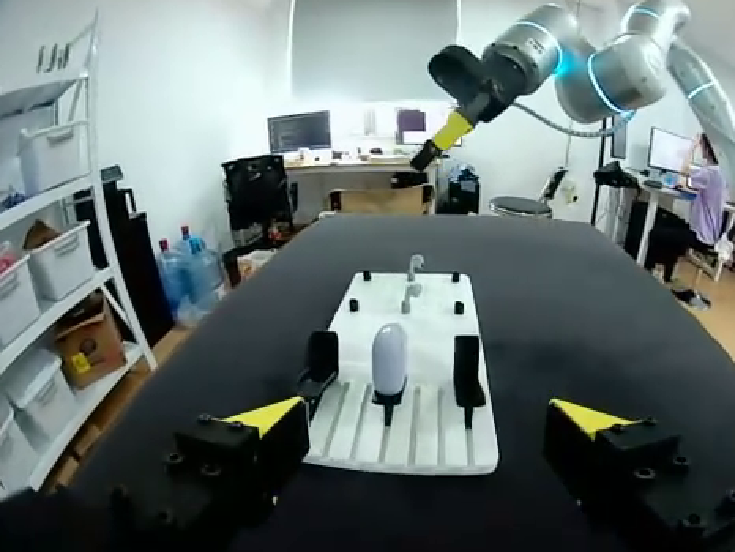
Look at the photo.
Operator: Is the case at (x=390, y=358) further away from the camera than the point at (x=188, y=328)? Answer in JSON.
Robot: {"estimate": false}
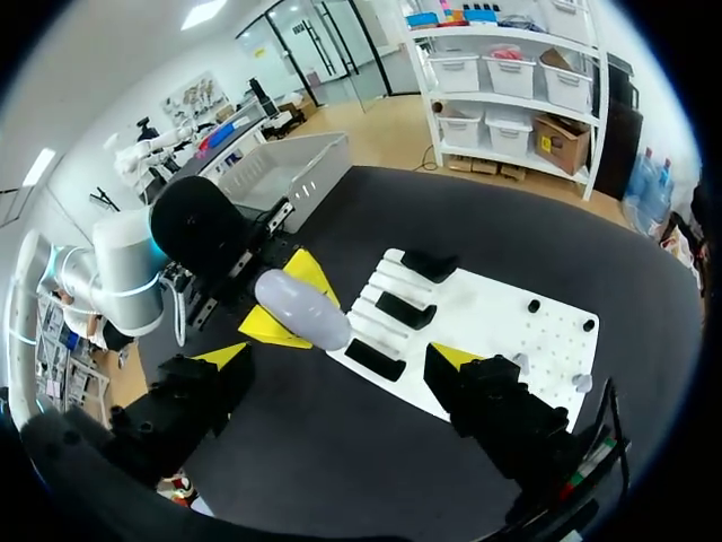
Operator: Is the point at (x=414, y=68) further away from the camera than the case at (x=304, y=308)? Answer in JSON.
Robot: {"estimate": true}
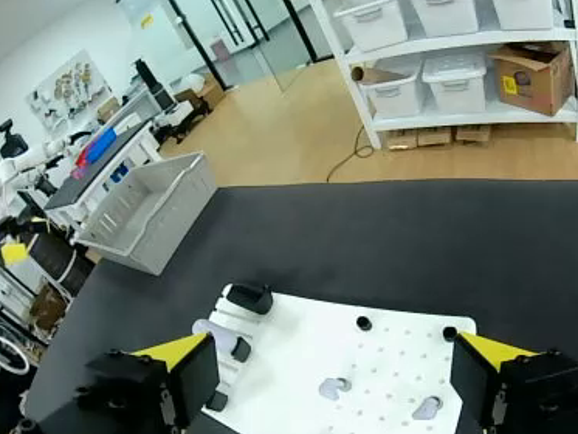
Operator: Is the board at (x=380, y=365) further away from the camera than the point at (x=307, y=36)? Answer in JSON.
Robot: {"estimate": false}
